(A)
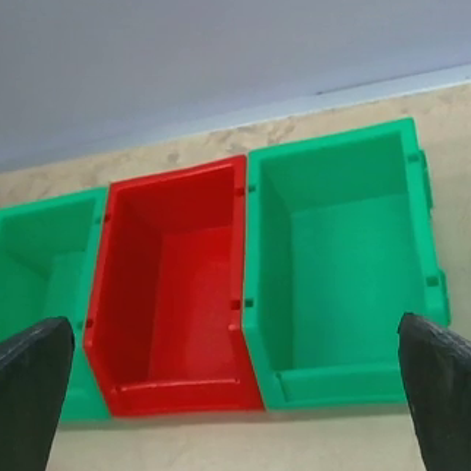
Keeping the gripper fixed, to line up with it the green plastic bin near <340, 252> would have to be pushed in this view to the left.
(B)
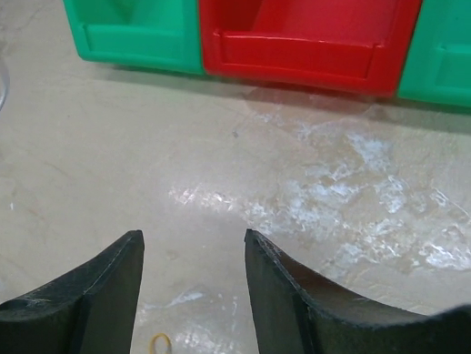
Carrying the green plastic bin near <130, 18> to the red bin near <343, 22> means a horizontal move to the right in the frame.
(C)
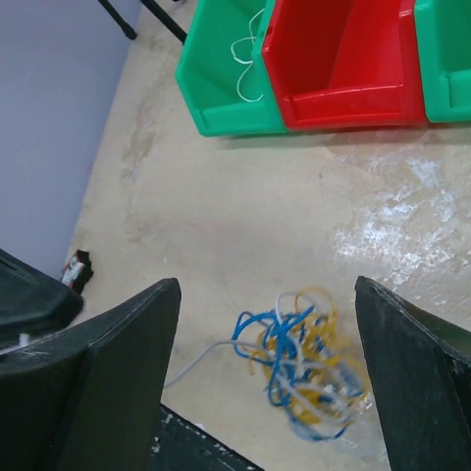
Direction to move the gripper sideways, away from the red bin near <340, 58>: left.
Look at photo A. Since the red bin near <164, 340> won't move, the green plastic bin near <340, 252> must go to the left in the image to meet it.
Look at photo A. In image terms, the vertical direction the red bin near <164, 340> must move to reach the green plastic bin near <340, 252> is up.
